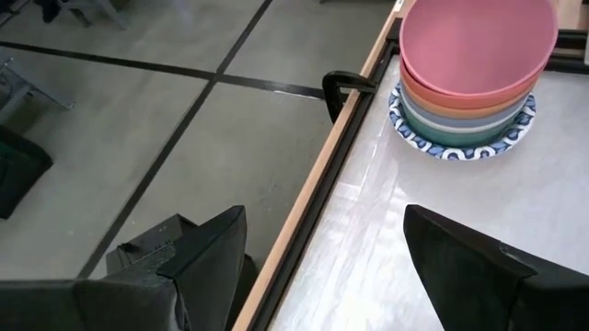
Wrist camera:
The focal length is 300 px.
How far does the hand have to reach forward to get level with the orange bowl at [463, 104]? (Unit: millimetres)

220

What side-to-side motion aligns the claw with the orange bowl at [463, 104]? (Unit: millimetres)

right by 165

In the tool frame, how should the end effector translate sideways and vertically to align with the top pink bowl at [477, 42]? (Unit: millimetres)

right by 181, up by 74

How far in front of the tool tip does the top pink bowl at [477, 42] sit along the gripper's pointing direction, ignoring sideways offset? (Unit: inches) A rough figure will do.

10

